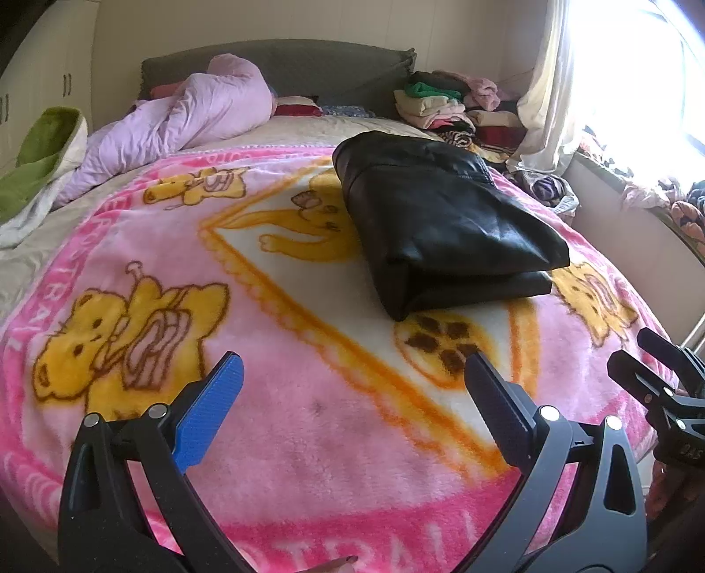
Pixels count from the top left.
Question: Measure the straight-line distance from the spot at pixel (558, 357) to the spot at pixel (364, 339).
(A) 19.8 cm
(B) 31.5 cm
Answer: A

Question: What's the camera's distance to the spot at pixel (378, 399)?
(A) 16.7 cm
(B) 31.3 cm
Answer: A

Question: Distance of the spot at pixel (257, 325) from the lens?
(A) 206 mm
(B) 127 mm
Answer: A

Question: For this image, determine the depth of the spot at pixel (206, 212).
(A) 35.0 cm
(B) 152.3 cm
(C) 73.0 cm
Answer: A

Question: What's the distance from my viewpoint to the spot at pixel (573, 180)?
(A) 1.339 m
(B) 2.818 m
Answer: A

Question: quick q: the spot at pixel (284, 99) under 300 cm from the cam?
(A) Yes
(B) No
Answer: A

